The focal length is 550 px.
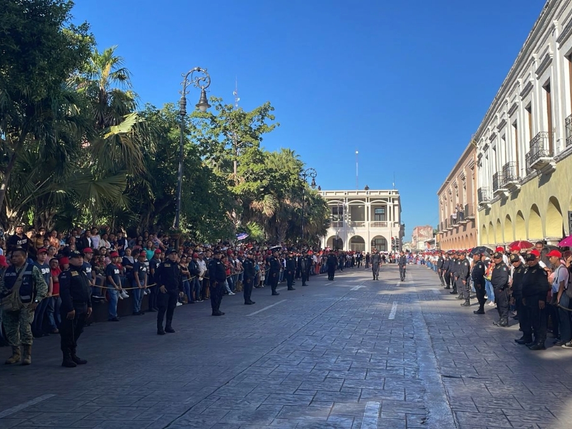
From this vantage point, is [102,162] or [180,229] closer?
[102,162]

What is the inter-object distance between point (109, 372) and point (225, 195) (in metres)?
20.5

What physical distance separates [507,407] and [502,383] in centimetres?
123

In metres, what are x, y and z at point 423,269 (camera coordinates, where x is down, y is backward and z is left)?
(6.05, -60.74, -15.24)

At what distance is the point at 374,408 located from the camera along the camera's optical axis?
5.92 meters

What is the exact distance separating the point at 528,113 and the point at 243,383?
23716mm

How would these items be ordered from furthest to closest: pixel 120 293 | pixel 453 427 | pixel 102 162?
pixel 102 162 > pixel 120 293 > pixel 453 427

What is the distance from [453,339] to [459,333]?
851 millimetres

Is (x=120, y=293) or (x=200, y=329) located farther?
(x=120, y=293)

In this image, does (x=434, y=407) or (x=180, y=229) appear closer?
(x=434, y=407)

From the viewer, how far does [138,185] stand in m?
22.4

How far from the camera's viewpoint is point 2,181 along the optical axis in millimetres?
15223

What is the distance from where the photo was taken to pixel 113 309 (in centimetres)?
1432

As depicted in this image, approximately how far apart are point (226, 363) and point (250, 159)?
28594 millimetres

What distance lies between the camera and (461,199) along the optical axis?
185 feet

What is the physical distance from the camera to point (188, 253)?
64.0 ft

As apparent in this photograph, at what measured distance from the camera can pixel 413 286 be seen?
27.2m

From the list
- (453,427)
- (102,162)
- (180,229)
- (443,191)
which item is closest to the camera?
(453,427)

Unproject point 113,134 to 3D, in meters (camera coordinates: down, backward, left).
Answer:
(-2.51, -17.76, 5.39)

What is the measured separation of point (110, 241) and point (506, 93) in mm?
22928

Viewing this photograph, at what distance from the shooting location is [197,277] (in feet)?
63.5

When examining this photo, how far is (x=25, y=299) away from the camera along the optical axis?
8.65 metres

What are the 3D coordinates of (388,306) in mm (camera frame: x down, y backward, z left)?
(2826, -16926, -3166)
